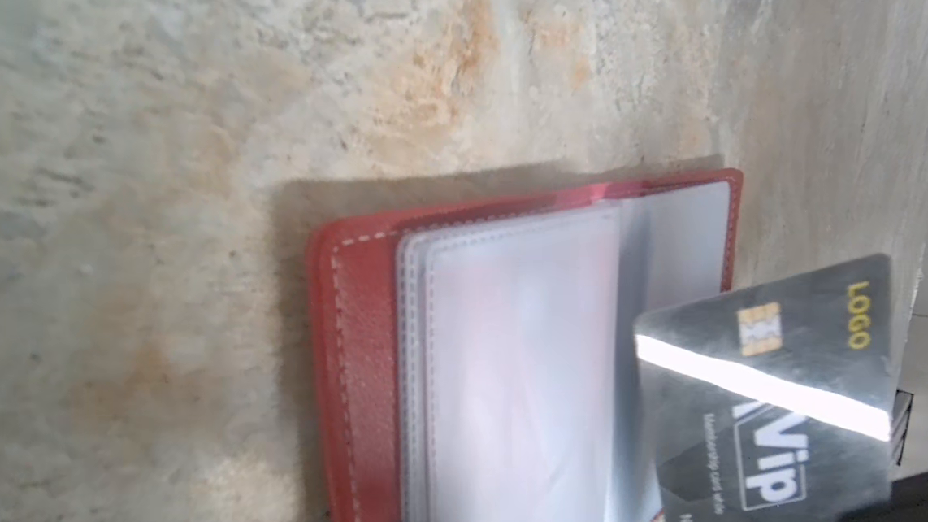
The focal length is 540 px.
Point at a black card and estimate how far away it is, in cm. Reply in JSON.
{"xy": [769, 376], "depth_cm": 13.1}
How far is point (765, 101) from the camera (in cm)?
19.3
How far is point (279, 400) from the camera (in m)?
0.09
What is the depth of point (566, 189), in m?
0.12
